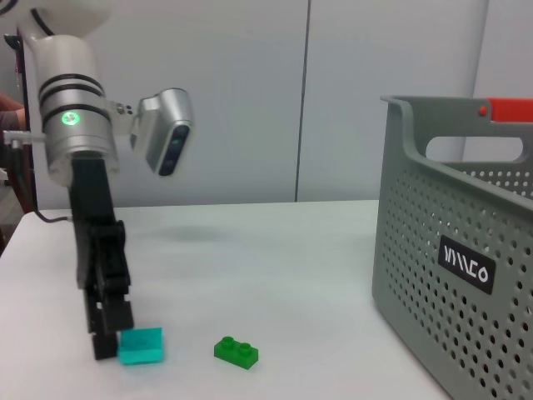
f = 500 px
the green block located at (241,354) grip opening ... 1.6 centimeters
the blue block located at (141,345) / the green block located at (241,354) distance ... 7.8 centimeters
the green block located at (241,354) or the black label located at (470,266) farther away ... The green block
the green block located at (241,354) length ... 3.6 centimeters
